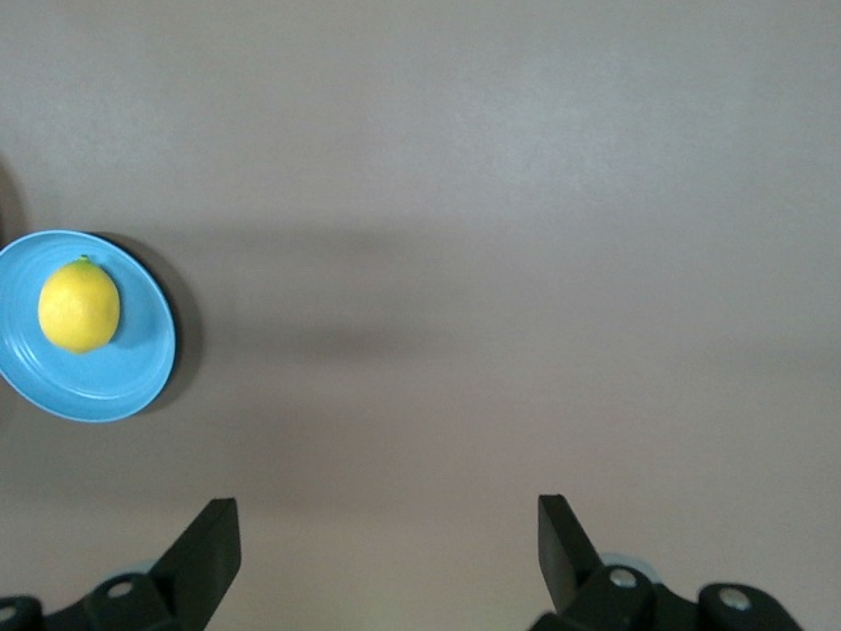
Centering the claw on the lemon means moving it 11.8 inches to the left and 1.4 inches up.
Counting only the direction the gripper points, the lemon is ahead of the jaw tips by 12.0 inches.
